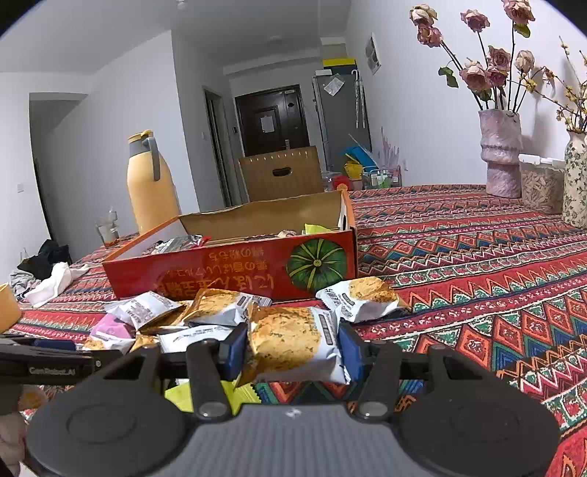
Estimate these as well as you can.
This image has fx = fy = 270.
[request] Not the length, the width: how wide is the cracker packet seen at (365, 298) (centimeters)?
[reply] About 6.3 cm.
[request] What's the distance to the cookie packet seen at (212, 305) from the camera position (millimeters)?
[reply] About 242 mm.
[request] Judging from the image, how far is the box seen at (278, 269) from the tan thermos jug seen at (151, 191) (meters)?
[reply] About 0.586 m.
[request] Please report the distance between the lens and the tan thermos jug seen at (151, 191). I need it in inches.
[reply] About 26.2 in.
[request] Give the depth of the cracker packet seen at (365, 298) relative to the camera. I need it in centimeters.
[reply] About 22.9 cm.
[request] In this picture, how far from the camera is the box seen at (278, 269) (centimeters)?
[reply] About 27.0 cm.
